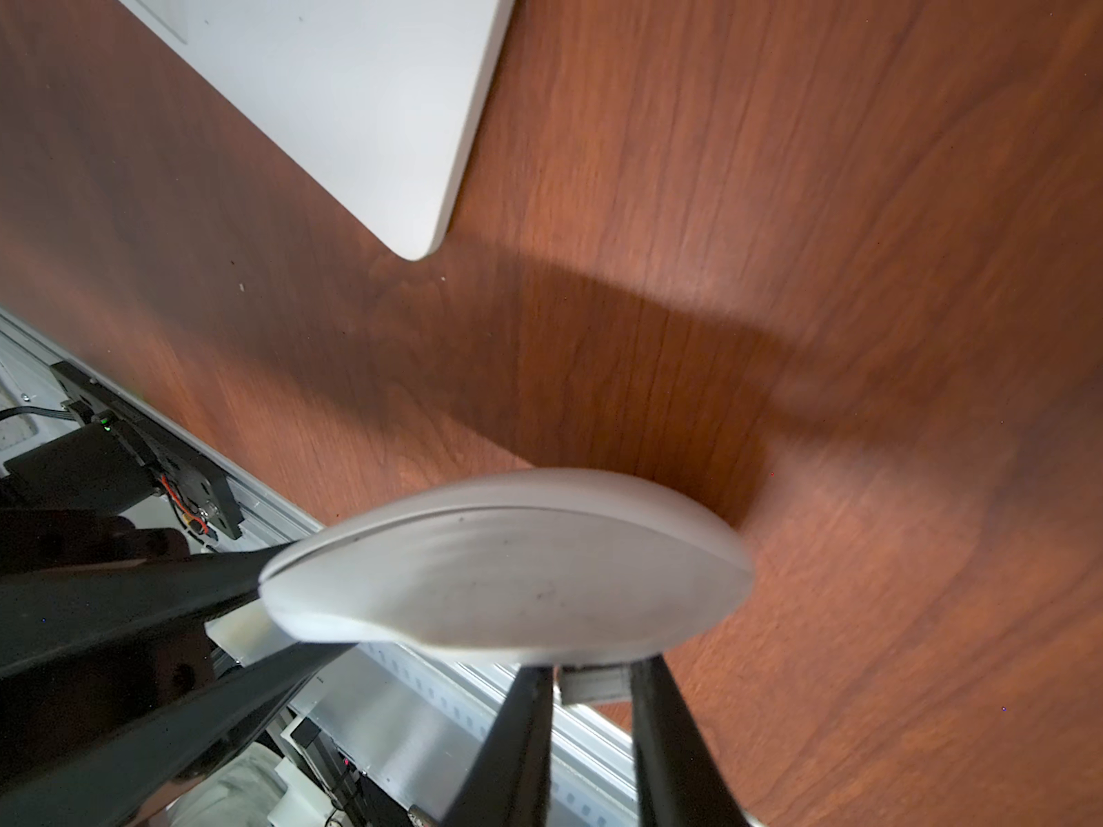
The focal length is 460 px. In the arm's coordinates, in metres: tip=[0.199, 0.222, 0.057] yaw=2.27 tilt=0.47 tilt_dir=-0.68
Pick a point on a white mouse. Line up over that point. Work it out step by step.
White mouse: at (548, 564)
Going straight down, the gripper lands at: (601, 670)
Offset right in the image ≈ -0.011 m
Offset up in the image ≈ 0.025 m
Image right, in the arm's axes = (cos(yaw), sin(yaw)) = (cos(2.27), sin(2.27)) = (-0.644, 0.765)
Image up, in the arm's axes = (-sin(yaw), cos(yaw)) = (-0.765, -0.644)
Move = offset right × image right + offset up × image up = -0.011 × (-0.644, 0.765) + 0.025 × (-0.765, -0.644) = (-0.012, -0.025) m
Target = tip + move = (0.199, 0.222) + (-0.012, -0.025) = (0.187, 0.197) m
Length of the move = √((-0.012)² + (-0.025)²) = 0.028 m
Already lined up (within 0.02 m)? 0.028 ≥ 0.02, so no
